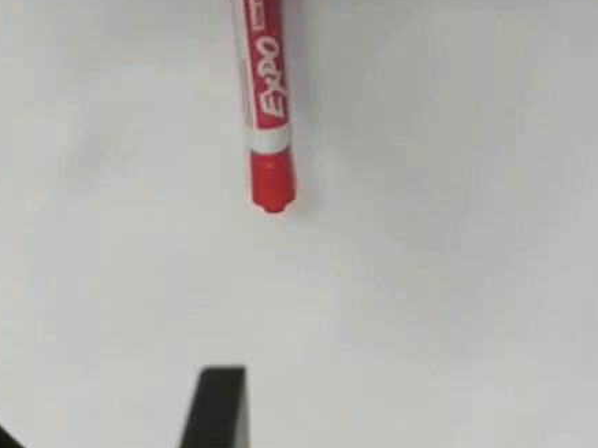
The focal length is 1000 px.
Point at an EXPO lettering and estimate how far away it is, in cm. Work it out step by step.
Location: (267, 80)
Edge pixels: (267, 34), (274, 118)
Size in the image = sqrt((274 - 267)^2 + (118 - 34)^2) = 84 px
Real size ≈ 3.2 cm
Distance = focal length * real size / size in the image = 1000 * 3.2 / 84 = 38.1 cm
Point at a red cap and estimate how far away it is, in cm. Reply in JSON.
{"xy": [270, 181], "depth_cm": 41.2}
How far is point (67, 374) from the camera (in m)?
0.507
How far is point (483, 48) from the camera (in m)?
0.393
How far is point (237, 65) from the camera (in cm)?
40.7
